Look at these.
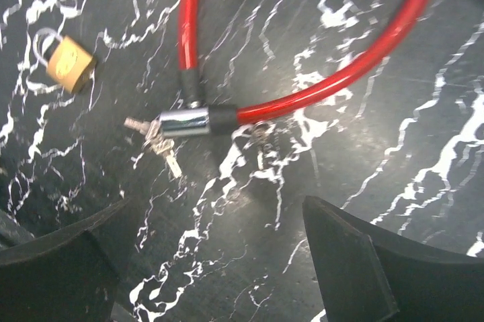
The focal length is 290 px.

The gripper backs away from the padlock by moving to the right.
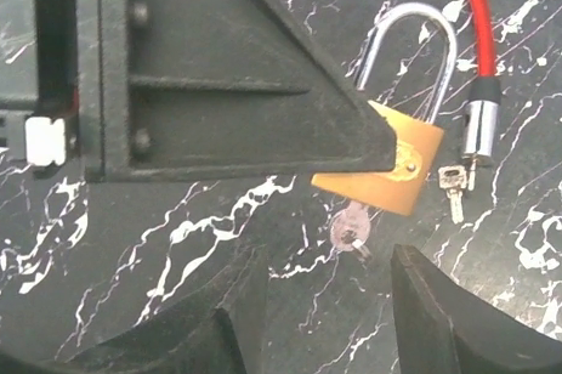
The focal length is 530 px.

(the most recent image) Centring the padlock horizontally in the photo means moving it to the left.
